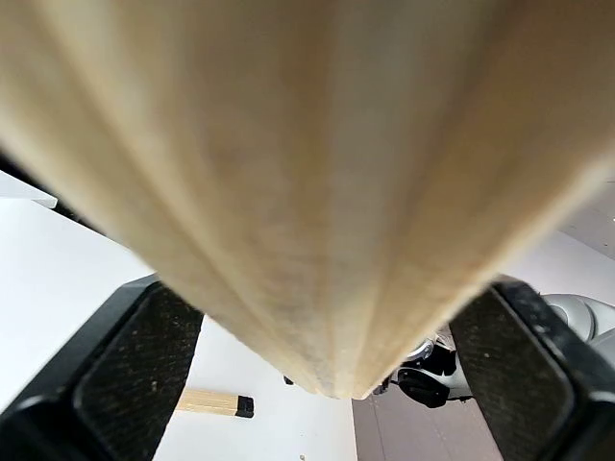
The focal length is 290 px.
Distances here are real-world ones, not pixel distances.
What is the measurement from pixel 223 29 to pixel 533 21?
0.264 ft

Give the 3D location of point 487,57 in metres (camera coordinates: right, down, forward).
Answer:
(0.045, -0.050, 0.076)

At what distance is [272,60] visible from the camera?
0.248 ft

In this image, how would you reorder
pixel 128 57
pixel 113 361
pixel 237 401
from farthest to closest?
pixel 237 401 → pixel 128 57 → pixel 113 361

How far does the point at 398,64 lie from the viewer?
7.3cm

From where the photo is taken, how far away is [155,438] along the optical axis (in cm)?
6.0

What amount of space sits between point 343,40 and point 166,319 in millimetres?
79

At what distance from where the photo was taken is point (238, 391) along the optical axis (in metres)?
0.42

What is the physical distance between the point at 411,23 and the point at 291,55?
0.100 ft

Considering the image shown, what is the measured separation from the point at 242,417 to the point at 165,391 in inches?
15.28

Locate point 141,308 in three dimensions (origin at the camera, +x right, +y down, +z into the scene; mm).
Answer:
(-39, 13, 65)

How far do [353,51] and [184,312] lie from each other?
7.6cm

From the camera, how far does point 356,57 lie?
0.239 ft

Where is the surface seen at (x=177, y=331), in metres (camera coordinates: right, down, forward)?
(-0.032, 0.019, 0.068)

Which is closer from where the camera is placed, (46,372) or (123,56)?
(46,372)

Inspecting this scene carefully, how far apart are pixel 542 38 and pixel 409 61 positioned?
0.04 meters

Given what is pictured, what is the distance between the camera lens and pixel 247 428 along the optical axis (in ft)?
1.25

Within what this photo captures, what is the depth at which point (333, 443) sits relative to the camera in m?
0.42

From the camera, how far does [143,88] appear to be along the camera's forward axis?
8.5 centimetres

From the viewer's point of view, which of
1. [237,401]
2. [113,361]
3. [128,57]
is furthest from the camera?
[237,401]

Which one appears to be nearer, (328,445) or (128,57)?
(128,57)

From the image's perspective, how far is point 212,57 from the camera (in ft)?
0.26
